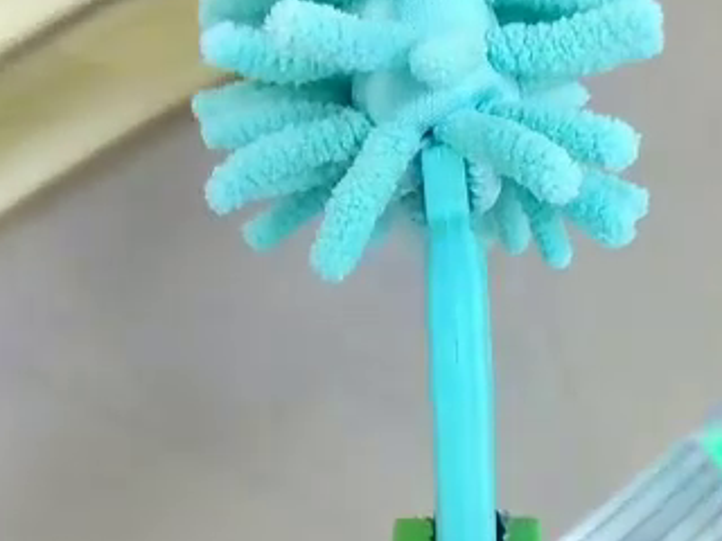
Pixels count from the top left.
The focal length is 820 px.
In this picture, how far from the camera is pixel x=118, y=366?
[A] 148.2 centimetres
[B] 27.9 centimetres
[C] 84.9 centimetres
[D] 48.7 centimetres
D
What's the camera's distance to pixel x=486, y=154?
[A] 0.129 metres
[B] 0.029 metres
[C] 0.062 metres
A
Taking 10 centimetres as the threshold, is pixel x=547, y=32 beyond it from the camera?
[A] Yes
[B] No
A
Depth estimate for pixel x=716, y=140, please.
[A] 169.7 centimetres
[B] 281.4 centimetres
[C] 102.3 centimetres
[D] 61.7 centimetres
D
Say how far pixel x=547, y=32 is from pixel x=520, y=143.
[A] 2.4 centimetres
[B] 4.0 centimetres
A
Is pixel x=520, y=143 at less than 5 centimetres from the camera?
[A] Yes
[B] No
B
